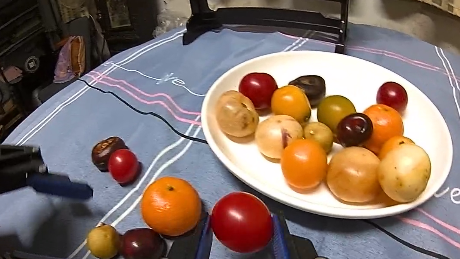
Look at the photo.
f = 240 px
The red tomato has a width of 3 cm.
